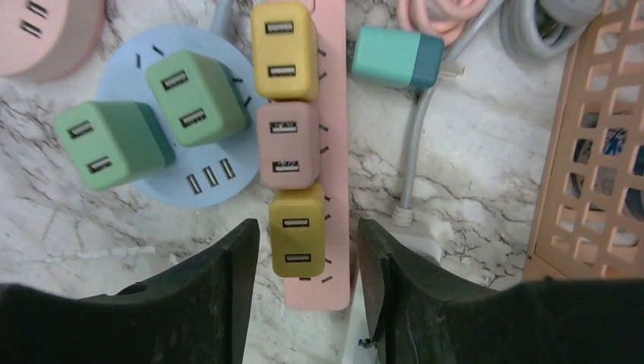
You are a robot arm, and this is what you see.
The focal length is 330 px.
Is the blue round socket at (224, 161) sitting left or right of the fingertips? Confirmed: left.
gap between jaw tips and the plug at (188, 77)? It measures 85 millimeters.
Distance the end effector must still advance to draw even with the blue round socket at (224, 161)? 58 millimeters.
